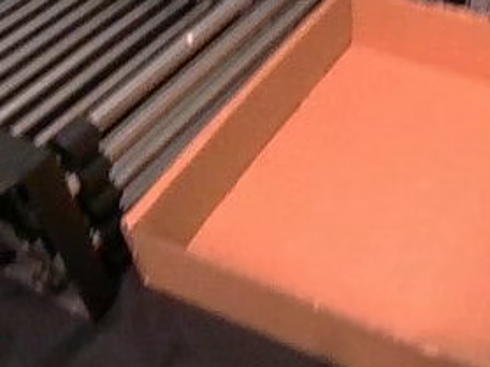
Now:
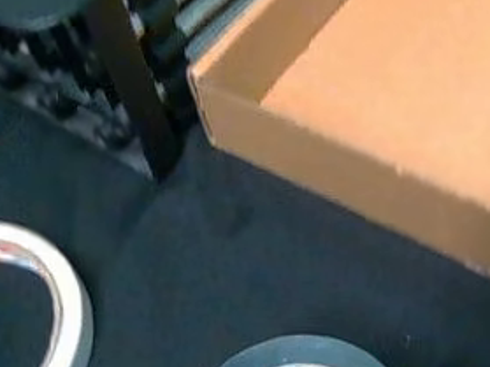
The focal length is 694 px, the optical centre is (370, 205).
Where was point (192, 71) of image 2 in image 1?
[125, 220]
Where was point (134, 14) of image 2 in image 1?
[71, 174]
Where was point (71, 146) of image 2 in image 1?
[9, 292]
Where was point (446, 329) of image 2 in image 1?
out of view
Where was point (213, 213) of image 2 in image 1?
[146, 350]
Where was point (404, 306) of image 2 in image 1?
out of view
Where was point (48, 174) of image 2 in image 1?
out of view
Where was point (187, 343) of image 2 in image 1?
out of view
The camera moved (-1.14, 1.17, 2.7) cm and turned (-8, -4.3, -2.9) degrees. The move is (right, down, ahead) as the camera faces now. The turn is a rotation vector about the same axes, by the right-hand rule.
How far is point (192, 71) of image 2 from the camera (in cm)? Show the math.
Same point in image 1: (125, 220)
Lens distortion: small
Without the rotation = (125, 220) rotated by (8, 4.3, 2.9) degrees = (183, 113)
Shift in y = 113 - 71 = 42 px
Pixels from centre = 113 - 205 = -92 px
Depth = (focal length × move down - pixels from centre × move ahead) / shift = (694 × 1.17 - (-92) × 2.7) / 42 = (811.98 - (-248.4)) / 42 = 1060.38 / 42 = 25.2 cm
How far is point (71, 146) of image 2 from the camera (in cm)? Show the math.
Same point in image 1: (9, 292)
Lens distortion: small
Without the rotation = (9, 292) rotated by (8, 4.3, 2.9) degrees = (73, 177)
Shift in y = 177 - 146 = 31 px
Pixels from centre = 177 - 205 = -28 px
Depth = (focal length × move down - pixels from centre × move ahead) / shift = (694 × 1.17 - (-28) × 2.7) / 31 = (811.98 - (-75.6)) / 31 = 887.58 / 31 = 28.6 cm
